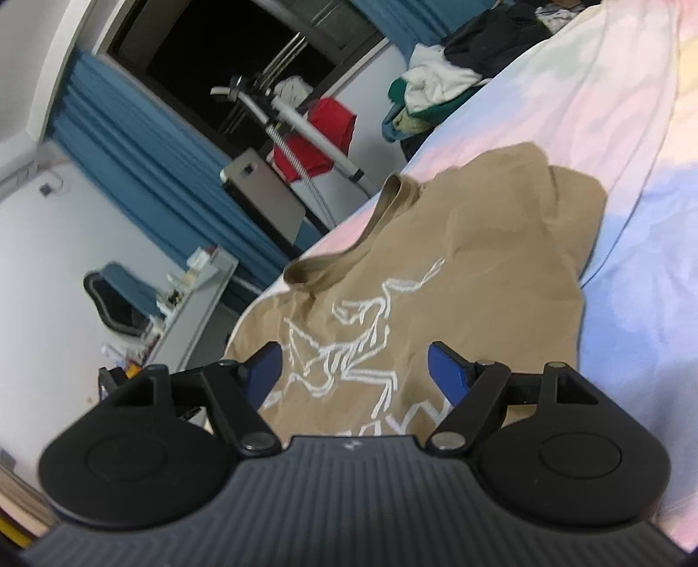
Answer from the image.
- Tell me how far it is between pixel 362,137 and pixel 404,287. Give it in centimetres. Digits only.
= 142.4
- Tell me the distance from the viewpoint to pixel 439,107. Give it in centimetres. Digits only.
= 98.7
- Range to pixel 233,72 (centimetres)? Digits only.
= 166.5
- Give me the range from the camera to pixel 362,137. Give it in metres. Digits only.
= 1.573
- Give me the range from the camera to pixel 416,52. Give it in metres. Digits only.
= 1.078
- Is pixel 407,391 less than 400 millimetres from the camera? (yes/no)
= yes
